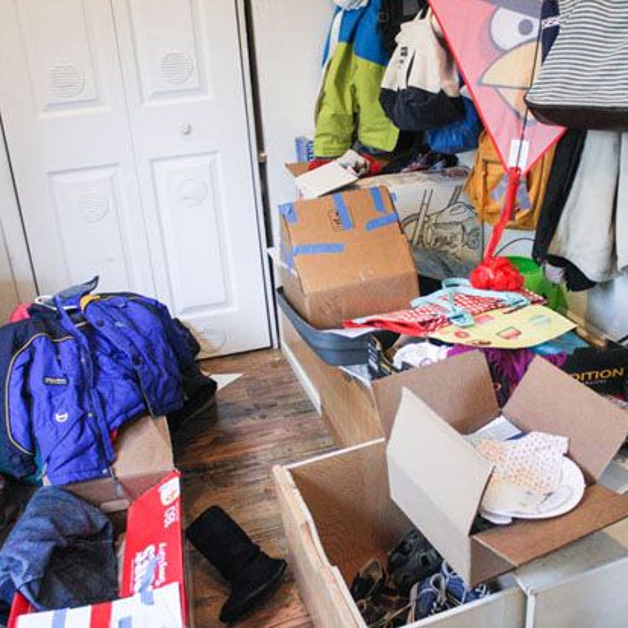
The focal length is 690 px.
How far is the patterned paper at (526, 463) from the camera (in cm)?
119.6
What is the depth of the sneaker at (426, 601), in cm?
132.4
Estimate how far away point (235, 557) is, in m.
1.654
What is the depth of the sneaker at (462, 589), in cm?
128.6
